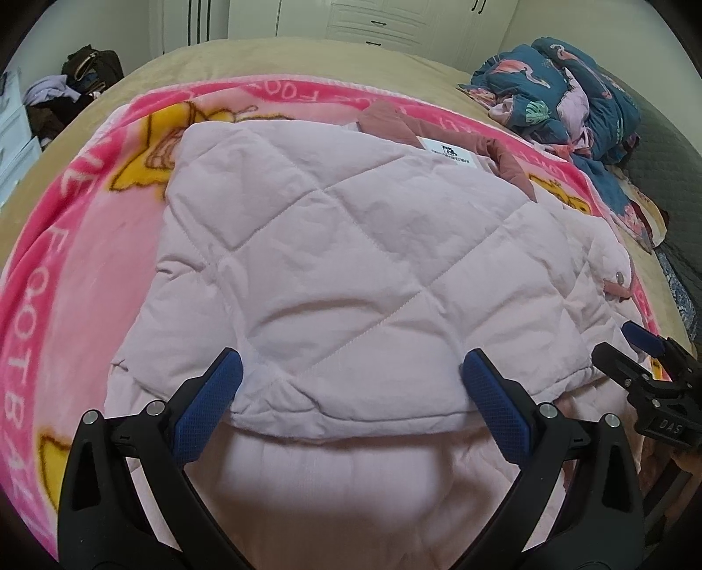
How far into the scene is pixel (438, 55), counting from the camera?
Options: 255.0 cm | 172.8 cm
172.8 cm
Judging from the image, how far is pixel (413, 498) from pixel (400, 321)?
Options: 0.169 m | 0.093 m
0.093 m
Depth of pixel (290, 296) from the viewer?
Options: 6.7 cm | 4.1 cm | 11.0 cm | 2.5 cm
11.0 cm
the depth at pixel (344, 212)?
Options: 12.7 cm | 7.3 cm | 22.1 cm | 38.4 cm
12.7 cm
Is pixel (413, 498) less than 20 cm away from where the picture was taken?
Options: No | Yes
Yes
